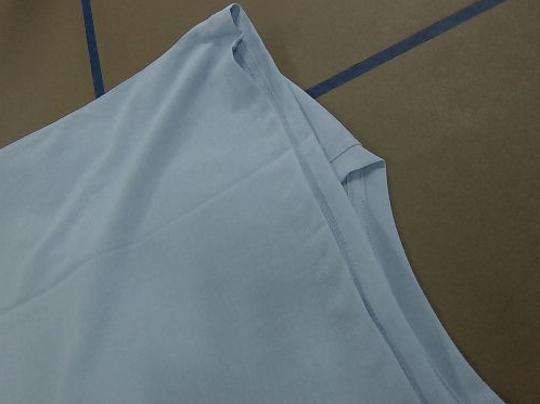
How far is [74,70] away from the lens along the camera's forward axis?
47.2cm

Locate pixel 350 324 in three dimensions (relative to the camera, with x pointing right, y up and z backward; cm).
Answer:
(4.5, -6.9, -28.3)

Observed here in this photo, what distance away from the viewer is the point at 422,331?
0.883 ft

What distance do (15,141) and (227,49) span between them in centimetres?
22.6

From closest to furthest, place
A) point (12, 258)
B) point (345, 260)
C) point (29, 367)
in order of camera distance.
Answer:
1. point (345, 260)
2. point (29, 367)
3. point (12, 258)

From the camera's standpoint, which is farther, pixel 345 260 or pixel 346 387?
pixel 345 260

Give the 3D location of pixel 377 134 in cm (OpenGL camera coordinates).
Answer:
(6.9, 4.3, -32.2)

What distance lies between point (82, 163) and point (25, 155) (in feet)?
0.232

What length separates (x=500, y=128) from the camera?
0.292 m

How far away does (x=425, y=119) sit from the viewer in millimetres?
312

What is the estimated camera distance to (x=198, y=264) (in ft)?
1.110

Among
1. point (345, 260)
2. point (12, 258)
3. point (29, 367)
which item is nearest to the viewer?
point (345, 260)

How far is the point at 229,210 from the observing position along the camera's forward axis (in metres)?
0.344

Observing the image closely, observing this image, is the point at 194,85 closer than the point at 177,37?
Yes

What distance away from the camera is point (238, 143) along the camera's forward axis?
362 mm

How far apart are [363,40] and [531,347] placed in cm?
22.2

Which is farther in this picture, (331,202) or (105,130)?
(105,130)

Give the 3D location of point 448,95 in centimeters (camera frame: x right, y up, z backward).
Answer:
(11.1, 6.6, -31.2)

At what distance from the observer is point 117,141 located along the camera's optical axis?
1.354 ft

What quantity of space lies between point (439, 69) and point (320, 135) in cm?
8.6

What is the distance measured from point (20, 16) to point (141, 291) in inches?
14.85

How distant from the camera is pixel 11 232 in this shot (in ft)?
1.381

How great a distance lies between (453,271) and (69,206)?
295 mm
